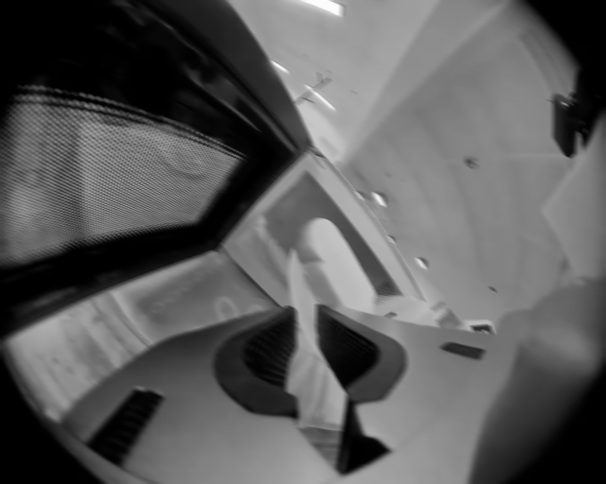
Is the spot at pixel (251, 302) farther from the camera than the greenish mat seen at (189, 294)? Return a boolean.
True
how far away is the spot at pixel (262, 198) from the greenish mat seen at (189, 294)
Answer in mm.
178 millimetres
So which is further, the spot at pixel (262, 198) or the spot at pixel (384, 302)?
The spot at pixel (384, 302)
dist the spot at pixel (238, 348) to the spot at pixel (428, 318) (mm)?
326 millimetres
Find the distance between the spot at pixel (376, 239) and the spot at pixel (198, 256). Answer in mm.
291 millimetres
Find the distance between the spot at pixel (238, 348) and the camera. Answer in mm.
49 millimetres
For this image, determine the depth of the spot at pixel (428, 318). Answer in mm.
203 millimetres
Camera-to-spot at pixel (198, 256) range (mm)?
208 millimetres
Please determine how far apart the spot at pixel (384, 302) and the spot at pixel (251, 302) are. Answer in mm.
254 millimetres
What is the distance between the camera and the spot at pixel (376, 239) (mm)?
209 millimetres
